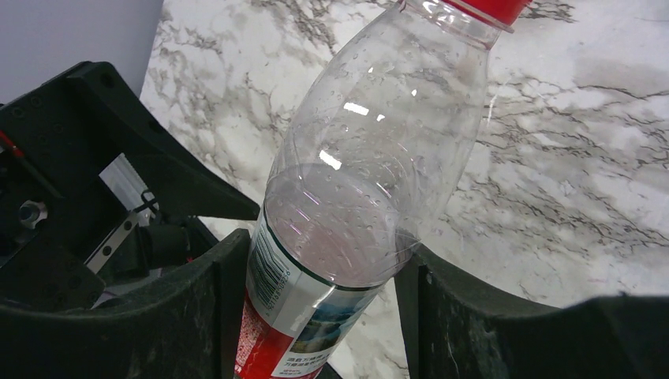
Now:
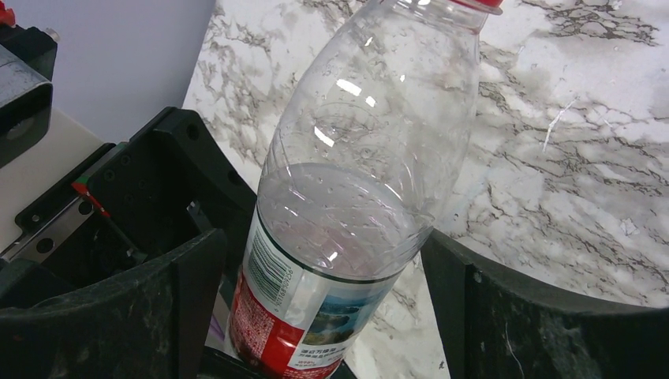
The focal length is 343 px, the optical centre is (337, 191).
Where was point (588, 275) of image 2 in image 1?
[537, 237]
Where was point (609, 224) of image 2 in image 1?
[550, 188]
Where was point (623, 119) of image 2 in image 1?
[553, 90]
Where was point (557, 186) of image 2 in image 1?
[502, 158]
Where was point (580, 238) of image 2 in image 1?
[526, 203]
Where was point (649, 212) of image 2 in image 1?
[582, 173]
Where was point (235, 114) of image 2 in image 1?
[191, 119]
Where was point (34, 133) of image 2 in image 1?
moved
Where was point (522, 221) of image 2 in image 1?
[475, 194]
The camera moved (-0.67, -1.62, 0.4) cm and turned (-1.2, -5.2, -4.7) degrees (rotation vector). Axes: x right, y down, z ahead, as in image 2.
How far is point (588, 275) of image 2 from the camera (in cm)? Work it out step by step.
Match in image 1: (537, 237)
Lens distortion: small
Without the rotation = (537, 237) rotated by (1.2, 5.2, 4.7) degrees = (576, 251)
Parallax in y = 251 - 275 = -24 px
Pixels from centre = 251 - 191 = 60 px
Depth = (focal length · move down - pixels from centre · move ahead) / parallax = (343 · (-1.62) - 60 · 0.4) / (-24) = (-555.66 - 24) / (-24) = -579.66 / (-24) = 24.2 cm
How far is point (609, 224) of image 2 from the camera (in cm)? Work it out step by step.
Match in image 1: (550, 188)
Lens distortion: small
Without the rotation = (550, 188) rotated by (1.2, 5.2, 4.7) degrees = (596, 200)
Parallax in y = 200 - 224 = -24 px
Pixels from centre = 200 - 191 = 9 px
Depth = (focal length · move down - pixels from centre · move ahead) / parallax = (343 · (-1.62) - 9 · 0.4) / (-24) = (-555.66 - 3.6) / (-24) = -559.26 / (-24) = 23.3 cm
